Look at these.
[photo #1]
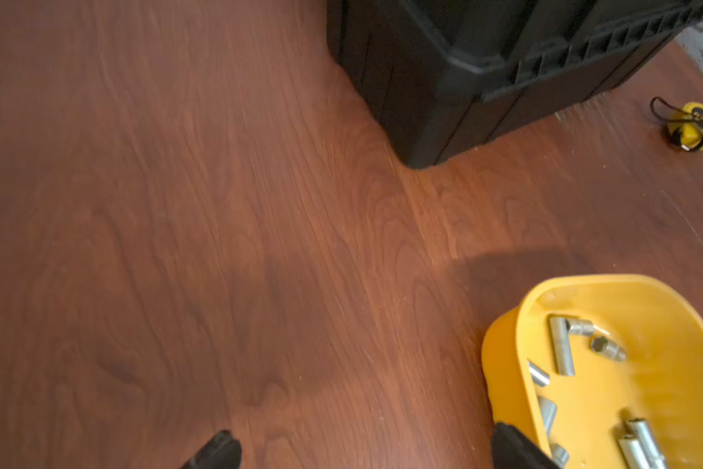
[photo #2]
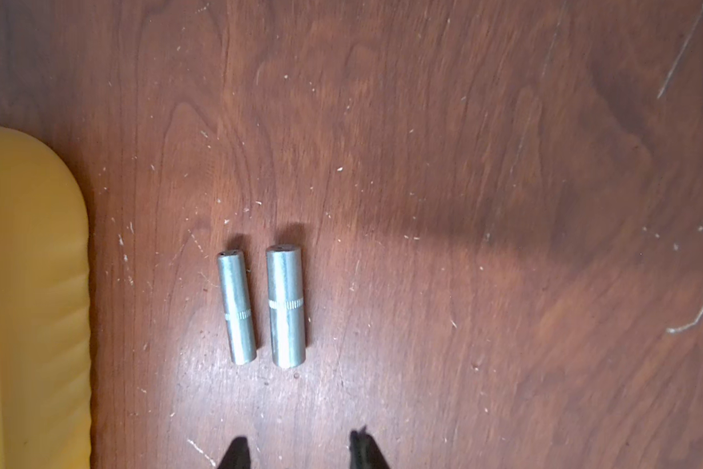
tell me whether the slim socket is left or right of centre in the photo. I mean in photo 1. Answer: Right.
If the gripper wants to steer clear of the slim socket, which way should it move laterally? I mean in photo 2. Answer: Right.
